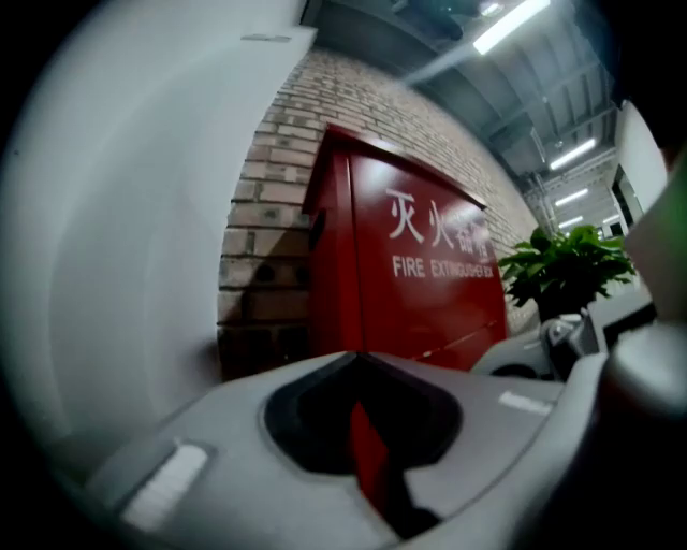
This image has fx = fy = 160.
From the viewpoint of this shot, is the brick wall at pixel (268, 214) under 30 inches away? Yes
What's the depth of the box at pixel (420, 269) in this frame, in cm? Its depth is about 15.8 centimeters.
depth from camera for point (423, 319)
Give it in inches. About 5.8 inches from the camera.
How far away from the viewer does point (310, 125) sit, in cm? I'd estimate 40.1 centimeters.
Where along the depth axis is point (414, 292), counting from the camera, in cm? Somewhere near 14.8 centimeters.
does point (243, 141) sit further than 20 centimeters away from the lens Yes
